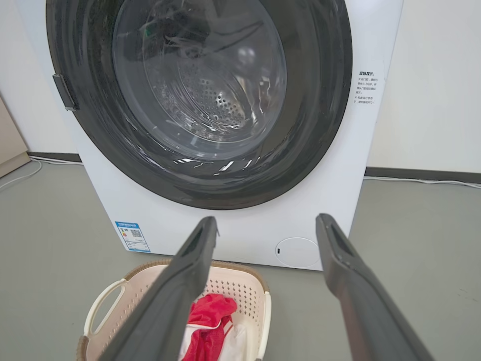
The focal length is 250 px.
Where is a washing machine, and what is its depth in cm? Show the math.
Position in the image: (219, 92)
Opposite edges: (71, 134), (372, 134)
Apparent span = 372 - 71 = 301 px
Real span: about 58.6 cm
Distance from the camera = focal length * real span / apparent span = 250 * 58.6 / 301 = 48.7 cm
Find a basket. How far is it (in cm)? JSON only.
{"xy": [234, 281], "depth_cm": 50.7}
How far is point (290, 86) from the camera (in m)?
0.380
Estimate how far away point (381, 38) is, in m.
0.348
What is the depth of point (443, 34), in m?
0.655
